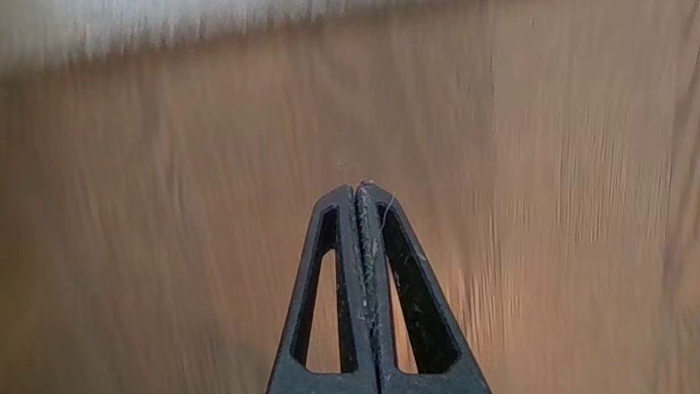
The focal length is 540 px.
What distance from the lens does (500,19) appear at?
384mm

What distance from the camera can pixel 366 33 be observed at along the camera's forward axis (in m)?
0.393

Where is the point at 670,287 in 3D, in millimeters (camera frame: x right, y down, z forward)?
(249, 72, 437)

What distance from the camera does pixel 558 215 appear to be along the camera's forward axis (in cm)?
42.5

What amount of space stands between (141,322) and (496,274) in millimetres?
320

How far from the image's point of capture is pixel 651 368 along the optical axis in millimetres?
460

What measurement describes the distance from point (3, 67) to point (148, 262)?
0.193m

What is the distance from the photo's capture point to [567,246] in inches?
17.00

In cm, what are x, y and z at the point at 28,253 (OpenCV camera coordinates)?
(-29.4, 5.2, 47.0)

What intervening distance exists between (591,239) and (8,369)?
556 mm

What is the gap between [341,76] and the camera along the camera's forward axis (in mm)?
403

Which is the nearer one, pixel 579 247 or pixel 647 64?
pixel 647 64

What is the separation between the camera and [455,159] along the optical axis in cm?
41.7

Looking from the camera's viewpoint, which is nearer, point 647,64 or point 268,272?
point 647,64

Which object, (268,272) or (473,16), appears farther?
(268,272)

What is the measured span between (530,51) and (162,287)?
1.166 feet

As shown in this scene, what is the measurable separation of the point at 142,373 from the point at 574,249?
405 millimetres

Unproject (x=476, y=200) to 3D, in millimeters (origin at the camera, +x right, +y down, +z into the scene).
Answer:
(96, 4, 426)

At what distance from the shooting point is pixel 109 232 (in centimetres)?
45.8

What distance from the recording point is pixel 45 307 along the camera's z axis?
48.7cm

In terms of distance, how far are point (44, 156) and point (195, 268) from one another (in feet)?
0.515
